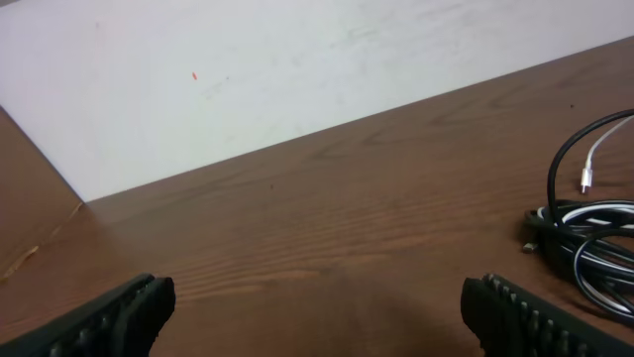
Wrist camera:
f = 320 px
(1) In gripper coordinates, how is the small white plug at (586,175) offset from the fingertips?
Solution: right 0.261m, down 0.061m, forward 0.211m
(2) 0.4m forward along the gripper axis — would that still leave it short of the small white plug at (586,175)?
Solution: no
